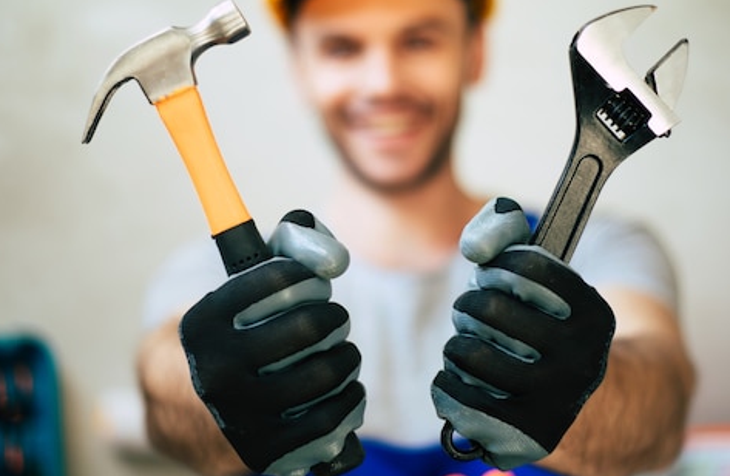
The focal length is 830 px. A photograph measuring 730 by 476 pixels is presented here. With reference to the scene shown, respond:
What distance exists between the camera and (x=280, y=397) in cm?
57

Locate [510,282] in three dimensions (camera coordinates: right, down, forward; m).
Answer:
(0.10, 0.03, 0.56)

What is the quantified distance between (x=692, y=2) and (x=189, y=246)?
838 mm

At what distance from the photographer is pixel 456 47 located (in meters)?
1.10

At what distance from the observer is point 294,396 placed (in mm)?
572

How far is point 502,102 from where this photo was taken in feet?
4.00

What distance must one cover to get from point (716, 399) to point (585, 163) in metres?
0.83

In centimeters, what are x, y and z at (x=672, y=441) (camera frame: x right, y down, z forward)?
(36, 24, 98)

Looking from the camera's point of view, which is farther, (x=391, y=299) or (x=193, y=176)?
(x=391, y=299)

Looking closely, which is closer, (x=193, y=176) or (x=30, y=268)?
(x=193, y=176)

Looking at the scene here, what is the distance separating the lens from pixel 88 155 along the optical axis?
1.28 m

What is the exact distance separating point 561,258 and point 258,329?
214 mm

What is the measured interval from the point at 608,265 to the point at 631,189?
237 mm

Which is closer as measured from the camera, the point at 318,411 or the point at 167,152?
the point at 318,411

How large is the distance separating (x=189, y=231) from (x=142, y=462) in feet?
1.18

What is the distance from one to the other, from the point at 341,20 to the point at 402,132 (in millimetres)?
167

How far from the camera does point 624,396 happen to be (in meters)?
0.86

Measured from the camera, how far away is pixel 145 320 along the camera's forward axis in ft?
3.93

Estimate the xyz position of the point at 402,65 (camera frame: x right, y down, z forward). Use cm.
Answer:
(5, -22, 107)

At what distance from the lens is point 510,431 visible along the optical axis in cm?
57

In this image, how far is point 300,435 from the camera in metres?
0.58
